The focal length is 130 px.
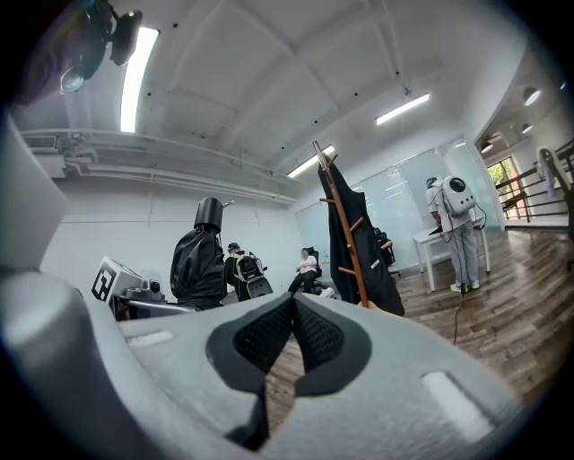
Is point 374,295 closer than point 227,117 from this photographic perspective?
Yes

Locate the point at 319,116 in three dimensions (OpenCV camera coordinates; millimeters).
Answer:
(703, -2553, 2580)

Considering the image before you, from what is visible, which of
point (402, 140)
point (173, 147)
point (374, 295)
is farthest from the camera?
point (402, 140)

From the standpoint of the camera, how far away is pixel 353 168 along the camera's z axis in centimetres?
344.8

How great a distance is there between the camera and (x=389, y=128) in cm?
262.9

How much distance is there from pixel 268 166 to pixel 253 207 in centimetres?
132.4

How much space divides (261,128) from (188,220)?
99.79 inches

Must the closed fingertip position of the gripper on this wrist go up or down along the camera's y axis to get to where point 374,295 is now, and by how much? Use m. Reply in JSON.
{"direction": "down", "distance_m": 0.290}

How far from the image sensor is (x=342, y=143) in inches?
131.42

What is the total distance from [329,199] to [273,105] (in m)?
2.699

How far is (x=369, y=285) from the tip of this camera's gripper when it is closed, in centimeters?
67.7

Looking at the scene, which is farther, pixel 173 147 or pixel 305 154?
pixel 305 154

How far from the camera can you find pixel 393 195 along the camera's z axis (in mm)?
2860

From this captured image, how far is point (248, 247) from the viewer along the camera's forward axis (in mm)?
3262

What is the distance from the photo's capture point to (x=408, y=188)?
8.519 feet

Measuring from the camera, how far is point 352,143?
3330 millimetres

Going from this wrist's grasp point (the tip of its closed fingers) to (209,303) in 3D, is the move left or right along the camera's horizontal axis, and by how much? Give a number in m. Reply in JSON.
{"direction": "left", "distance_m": 0.086}

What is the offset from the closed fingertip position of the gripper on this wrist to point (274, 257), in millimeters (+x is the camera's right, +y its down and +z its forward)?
(-385, 772, 3574)

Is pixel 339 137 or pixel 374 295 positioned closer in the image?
pixel 374 295

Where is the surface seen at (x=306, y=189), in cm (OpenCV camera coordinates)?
(56.5, -126.1, 435.9)

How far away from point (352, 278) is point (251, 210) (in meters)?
3.388

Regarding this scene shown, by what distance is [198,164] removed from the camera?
8.392ft

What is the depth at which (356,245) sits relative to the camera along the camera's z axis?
64.9cm

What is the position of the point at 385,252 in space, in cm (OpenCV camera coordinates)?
(198.2, 52.5, 244.6)

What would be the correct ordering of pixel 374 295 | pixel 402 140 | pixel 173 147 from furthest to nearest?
1. pixel 402 140
2. pixel 173 147
3. pixel 374 295

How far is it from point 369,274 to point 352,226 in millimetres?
257

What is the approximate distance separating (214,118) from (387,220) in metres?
4.465
